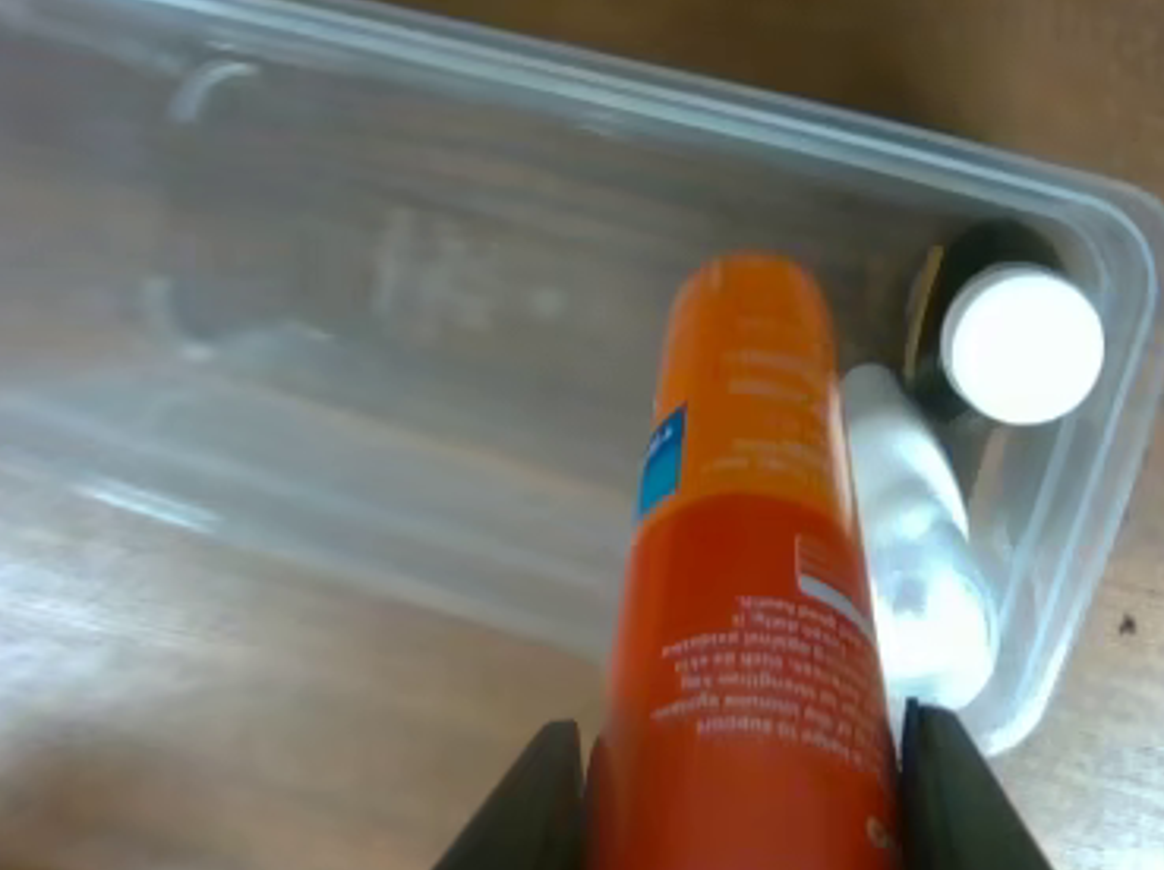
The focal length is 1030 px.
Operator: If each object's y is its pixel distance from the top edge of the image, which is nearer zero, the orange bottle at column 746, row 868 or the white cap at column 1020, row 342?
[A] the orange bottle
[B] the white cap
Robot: [B]
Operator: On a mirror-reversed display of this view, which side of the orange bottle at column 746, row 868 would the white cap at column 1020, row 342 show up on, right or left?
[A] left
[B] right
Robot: [A]
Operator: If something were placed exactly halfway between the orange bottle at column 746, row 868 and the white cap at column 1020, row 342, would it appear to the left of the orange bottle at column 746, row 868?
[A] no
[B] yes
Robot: [A]
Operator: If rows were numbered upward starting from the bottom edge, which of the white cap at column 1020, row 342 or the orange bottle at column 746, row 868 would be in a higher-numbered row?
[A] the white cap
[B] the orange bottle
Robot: [A]
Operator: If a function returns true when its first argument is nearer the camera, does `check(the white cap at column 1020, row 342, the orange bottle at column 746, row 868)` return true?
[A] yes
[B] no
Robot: [B]
